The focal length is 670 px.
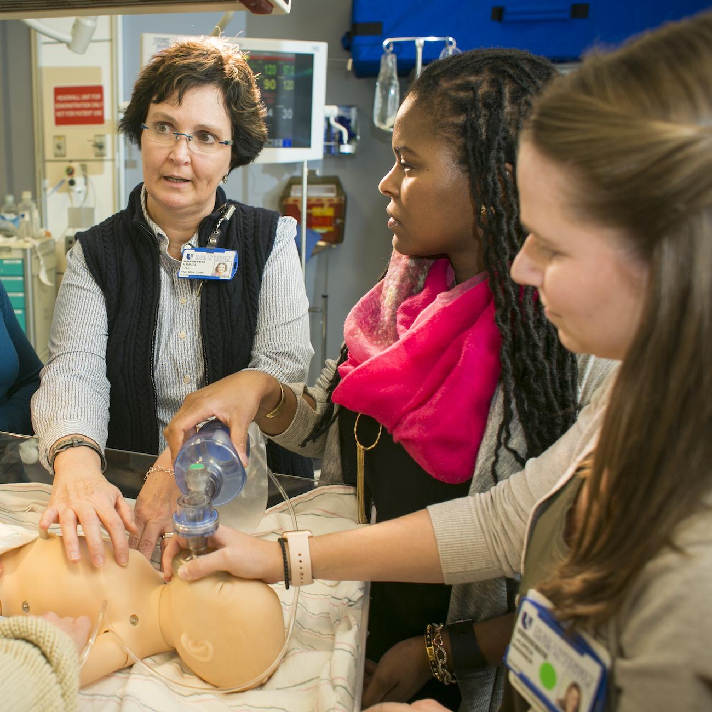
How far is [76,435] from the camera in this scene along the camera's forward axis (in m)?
1.34

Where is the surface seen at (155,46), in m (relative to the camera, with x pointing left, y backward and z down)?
(1.01, -3.38, -1.57)

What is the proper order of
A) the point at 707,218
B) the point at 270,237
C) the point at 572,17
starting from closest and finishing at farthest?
1. the point at 707,218
2. the point at 270,237
3. the point at 572,17

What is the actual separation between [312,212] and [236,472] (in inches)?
121

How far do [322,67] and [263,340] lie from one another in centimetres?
234

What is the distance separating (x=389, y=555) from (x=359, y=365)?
0.40 meters

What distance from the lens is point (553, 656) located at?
707 mm

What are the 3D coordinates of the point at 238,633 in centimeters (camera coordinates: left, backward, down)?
(17, -98, 41)

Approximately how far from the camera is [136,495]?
1.28 m

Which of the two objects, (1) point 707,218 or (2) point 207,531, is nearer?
(1) point 707,218

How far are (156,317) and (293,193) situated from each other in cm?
257

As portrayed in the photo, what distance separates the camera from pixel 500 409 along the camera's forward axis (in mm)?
1156

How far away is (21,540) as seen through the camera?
1137 mm

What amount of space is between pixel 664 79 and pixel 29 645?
903 mm

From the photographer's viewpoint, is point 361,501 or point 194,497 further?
point 361,501

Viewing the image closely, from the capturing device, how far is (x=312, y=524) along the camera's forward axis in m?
1.24

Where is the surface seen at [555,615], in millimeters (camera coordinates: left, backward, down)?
(-209, -698, 272)

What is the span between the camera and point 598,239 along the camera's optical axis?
2.00ft

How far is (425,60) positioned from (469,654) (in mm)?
3150

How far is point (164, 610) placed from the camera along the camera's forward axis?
1.04 meters

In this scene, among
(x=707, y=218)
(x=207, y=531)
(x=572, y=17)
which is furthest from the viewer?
(x=572, y=17)

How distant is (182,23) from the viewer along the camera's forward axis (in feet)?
13.3

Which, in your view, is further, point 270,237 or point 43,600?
point 270,237
